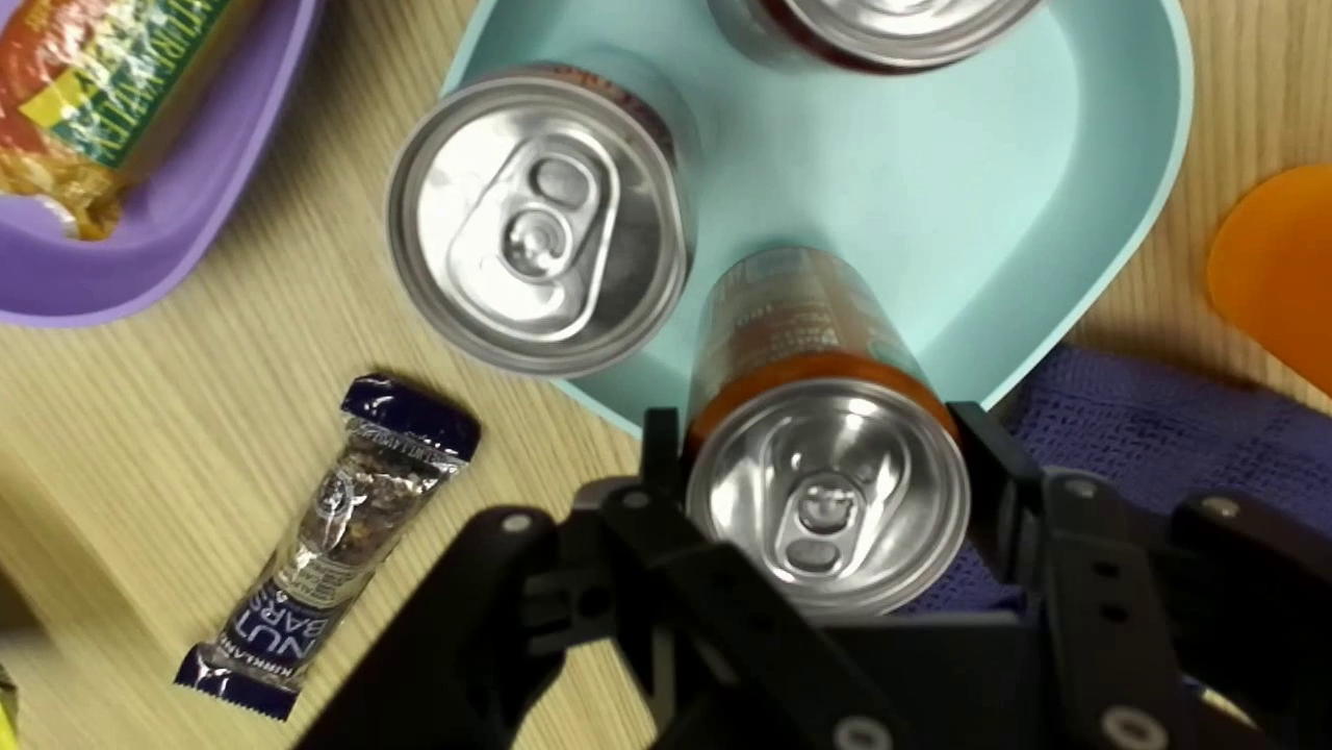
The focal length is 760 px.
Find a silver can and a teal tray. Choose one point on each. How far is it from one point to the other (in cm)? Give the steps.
Silver can: at (538, 194), depth ~ 13.2 cm
Teal tray: at (978, 173), depth ~ 23.6 cm
Offset in the image plane ~ 12.2 cm
Depth offset = 23.6 - 13.2 = 10.4 cm
Total distance = sqrt(offset in the image plane**2 + depth offset**2) = sqrt(12.2**2 + 10.4**2) = 16.0 cm
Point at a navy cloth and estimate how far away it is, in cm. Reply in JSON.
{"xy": [1130, 420], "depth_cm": 24.6}
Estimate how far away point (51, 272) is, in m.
0.235
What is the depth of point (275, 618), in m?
0.278
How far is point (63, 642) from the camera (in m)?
0.309
